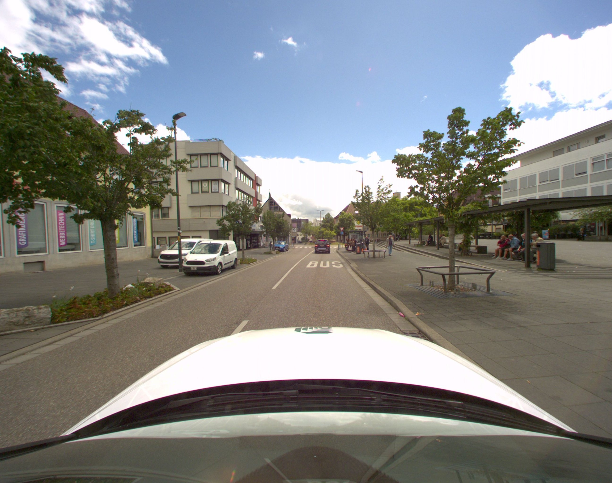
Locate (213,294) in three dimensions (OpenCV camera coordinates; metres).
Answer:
(-2.93, 1.64, 6.93)

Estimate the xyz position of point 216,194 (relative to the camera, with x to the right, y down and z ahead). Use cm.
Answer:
(-1313, -629, 3192)

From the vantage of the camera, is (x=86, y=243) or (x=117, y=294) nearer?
(x=117, y=294)

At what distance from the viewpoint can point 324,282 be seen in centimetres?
841

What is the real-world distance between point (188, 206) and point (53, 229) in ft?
64.8

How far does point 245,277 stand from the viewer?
33.7ft

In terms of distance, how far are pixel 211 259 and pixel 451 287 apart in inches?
388

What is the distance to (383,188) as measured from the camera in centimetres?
1739

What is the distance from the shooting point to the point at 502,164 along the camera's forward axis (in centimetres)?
554

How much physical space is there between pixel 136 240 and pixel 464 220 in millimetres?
24106

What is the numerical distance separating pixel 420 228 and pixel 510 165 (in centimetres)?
1836

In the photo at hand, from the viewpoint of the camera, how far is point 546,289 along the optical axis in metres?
5.80

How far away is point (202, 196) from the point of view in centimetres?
3201

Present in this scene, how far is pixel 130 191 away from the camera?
21.1ft

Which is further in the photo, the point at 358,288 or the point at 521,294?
the point at 358,288

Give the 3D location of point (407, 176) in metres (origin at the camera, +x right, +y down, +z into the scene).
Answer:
(2.71, -1.75, 6.35)

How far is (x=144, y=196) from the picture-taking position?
6.90 m

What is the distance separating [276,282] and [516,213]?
520 inches

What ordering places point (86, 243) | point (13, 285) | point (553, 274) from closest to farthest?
1. point (553, 274)
2. point (13, 285)
3. point (86, 243)

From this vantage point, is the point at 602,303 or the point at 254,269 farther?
the point at 254,269

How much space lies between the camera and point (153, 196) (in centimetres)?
661

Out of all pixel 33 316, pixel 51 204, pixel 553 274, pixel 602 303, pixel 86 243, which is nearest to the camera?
pixel 33 316

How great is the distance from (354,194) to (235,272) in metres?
10.5
